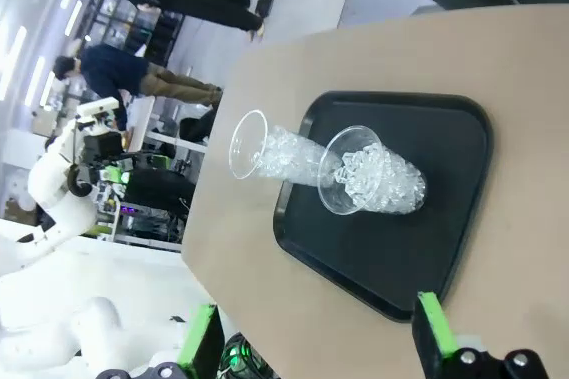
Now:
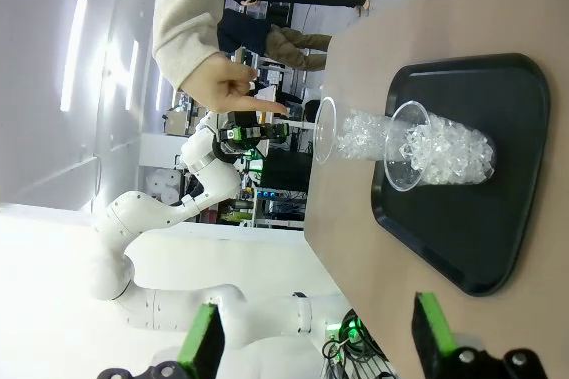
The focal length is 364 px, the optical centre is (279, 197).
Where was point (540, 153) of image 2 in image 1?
[477, 190]
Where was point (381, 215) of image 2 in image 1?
[285, 240]
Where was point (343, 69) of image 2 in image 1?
[247, 87]
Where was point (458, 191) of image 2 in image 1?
[382, 220]
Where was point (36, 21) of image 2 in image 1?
out of view
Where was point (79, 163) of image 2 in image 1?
out of view
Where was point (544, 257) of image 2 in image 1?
[477, 286]
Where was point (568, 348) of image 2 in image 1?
hidden
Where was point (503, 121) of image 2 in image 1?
[438, 157]
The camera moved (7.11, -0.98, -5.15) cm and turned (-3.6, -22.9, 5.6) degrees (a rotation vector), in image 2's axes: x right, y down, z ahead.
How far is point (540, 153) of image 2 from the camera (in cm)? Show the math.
In image 1: (477, 190)
Lens distortion: too large to triangulate
Depth ≈ 28.5 cm
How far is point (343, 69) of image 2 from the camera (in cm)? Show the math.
In image 1: (247, 87)
Lens distortion: too large to triangulate
Depth ≈ 84.6 cm
